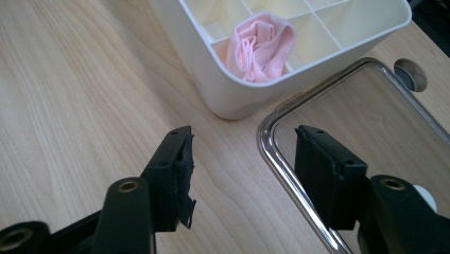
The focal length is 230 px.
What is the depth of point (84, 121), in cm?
19.0
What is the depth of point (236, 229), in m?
0.19
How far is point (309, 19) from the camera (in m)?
0.23
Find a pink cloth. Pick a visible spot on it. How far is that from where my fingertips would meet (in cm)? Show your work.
Where the fingertips would meet: pixel (242, 140), depth: about 11.2 cm
Pink cloth: pixel (263, 36), depth: about 18.7 cm
Ahead = object depth - fingertip depth = 18.7 - 11.2 = 7.5 cm
Right of the fingertips: about 2.3 cm
Down from the fingertips: about -8.0 cm
Distance = sqrt(ahead^2 + right^2 + down^2) = sqrt(7.5^2 + 2.3^2 + (-8.0)^2) = 11.2 cm
